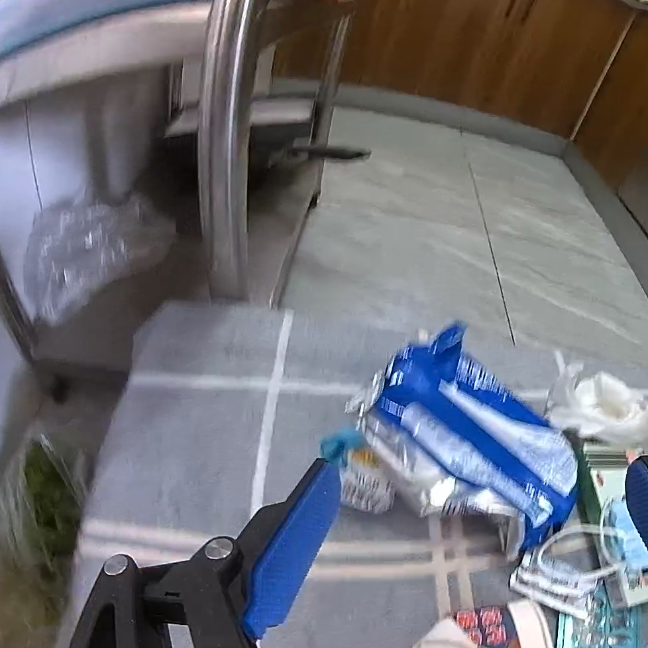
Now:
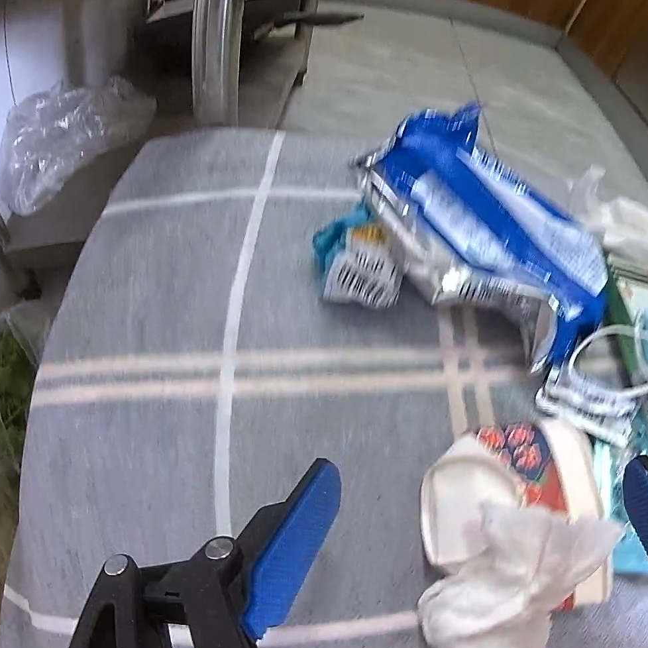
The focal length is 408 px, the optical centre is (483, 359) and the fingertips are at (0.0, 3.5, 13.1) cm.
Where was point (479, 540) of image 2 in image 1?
out of view
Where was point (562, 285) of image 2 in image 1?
[532, 493]
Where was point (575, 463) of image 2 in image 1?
[535, 639]
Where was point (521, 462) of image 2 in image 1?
[490, 639]
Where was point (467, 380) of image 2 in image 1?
[451, 568]
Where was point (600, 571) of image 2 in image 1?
out of view
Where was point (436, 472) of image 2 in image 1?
[422, 645]
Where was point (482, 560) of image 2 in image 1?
out of view
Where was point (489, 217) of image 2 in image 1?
[470, 435]
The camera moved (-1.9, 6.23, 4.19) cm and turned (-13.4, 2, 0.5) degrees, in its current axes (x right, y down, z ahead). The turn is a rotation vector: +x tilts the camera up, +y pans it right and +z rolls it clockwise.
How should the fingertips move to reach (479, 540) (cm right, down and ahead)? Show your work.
Match in image 1: out of view, so can't triangulate
Depth ~ 14.5 cm
Right of the camera ~ -0.2 cm
Down from the camera ~ 6.9 cm
Offset = (right, down, depth) - fingertips = (-0.2, 6.9, 14.5) - (0.0, 3.5, 13.1) = (-0.2, 3.4, 1.4) cm
Between the fingers? no
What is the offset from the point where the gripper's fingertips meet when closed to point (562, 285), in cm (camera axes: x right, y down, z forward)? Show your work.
Match in image 1: (532, 493)
Lens distortion: small
Corrected for the turn = (532, 493) rotated by (13.4, -2, -0.5) degrees = (516, 393)
Disparity in y = 393 - 285 = 108 px
Pixels from centre = 393 - 359 = 34 px
Depth = (focal length * move down - pixels from centre * move ahead) / disparity = (408 * 6.23 - 34 * 4.19) / 108 = (2541.84 - 142.46) / 108 = 2399.38 / 108 = 22.2 cm
Right of the camera ~ 4.4 cm
Down from the camera ~ -4.2 cm
Offset = (right, down, depth) - fingertips = (4.4, -4.2, 22.2) - (0.0, 3.5, 13.1) = (4.4, -7.7, 9.1) cm
Between the fingers? no
